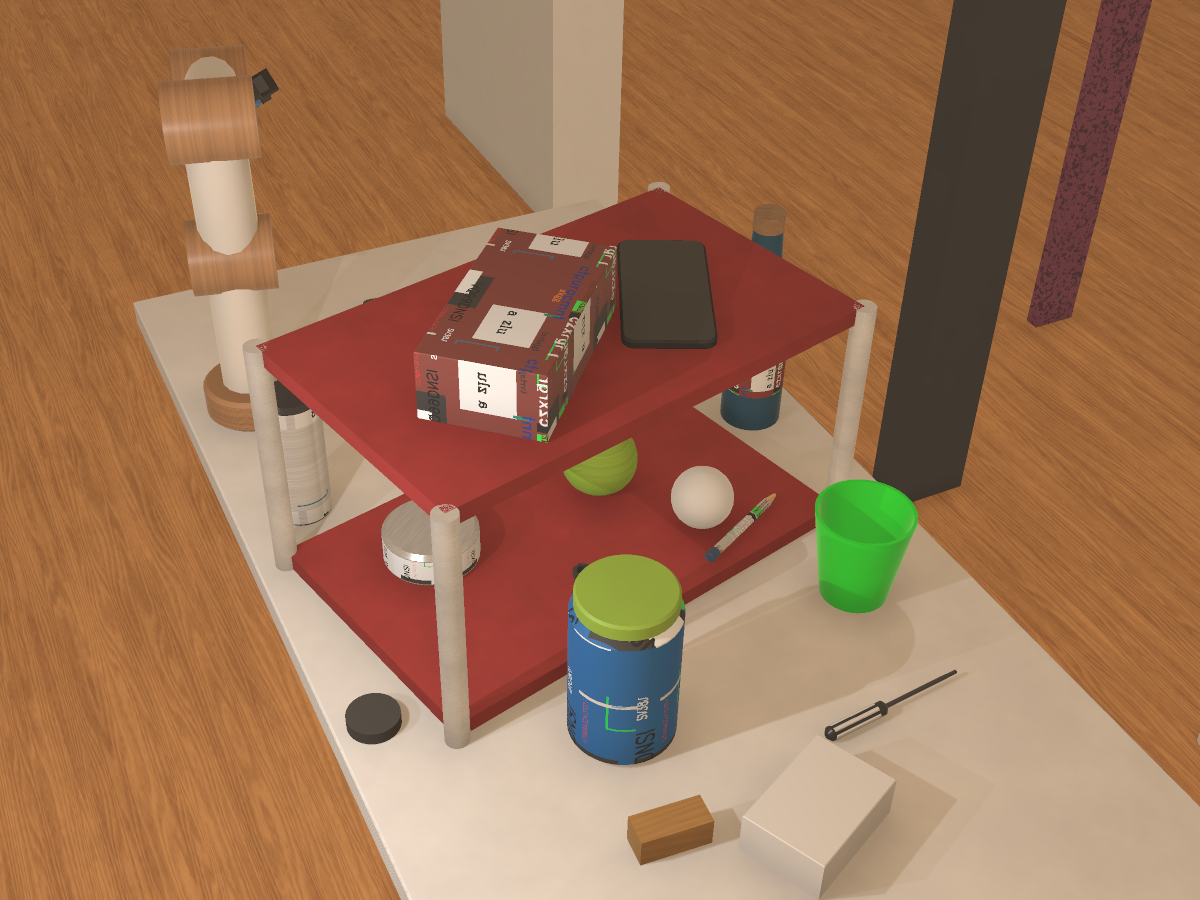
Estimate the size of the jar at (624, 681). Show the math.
Real span: about 16.5 cm
Edges: (623, 764), (627, 555)
Span in the image = sqrt((627 - 623)^2 + (764 - 555)^2) = 209 px
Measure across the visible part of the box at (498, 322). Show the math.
Real span: about 11.5 cm
Edges: (450, 298), (585, 366)
Span in the image = sqrt((585 - 450)^2 + (366 - 298)^2) = 151 px
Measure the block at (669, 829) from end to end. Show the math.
Real span: about 6.3 cm
Edges: (629, 842), (711, 816)
Span in the image = sqrt((711 - 629)^2 + (842 - 816)^2) = 86 px
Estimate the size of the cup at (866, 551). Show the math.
Real span: about 11.4 cm
Edges: (866, 480), (866, 612)
Span in the image = 612 - 480 = 132 px
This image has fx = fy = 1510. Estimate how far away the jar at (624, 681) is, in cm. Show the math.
Distance from the camera = focal length * real span / span in the image = 1510 * 16.5 / 209 = 119.2 cm
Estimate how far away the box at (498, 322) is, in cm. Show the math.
Distance from the camera = focal length * real span / span in the image = 1510 * 11.5 / 151 = 115.0 cm
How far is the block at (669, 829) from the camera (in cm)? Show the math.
Distance from the camera = focal length * real span / span in the image = 1510 * 6.3 / 86 = 110.6 cm
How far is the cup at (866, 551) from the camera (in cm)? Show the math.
Distance from the camera = focal length * real span / span in the image = 1510 * 11.4 / 132 = 130.4 cm
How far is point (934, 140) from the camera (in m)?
2.398
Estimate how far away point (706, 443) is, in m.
1.463
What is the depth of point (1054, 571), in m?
2.660
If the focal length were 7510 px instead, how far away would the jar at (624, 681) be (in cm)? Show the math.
Distance from the camera = focal length * real span / span in the image = 7510 * 16.5 / 209 = 592.9 cm
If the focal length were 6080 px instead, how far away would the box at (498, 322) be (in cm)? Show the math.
Distance from the camera = focal length * real span / span in the image = 6080 * 11.5 / 151 = 463.0 cm
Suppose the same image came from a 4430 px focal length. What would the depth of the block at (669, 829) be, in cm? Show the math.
Distance from the camera = focal length * real span / span in the image = 4430 * 6.3 / 86 = 324.5 cm
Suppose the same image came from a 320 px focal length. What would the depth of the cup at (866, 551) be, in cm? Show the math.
Distance from the camera = focal length * real span / span in the image = 320 * 11.4 / 132 = 27.6 cm
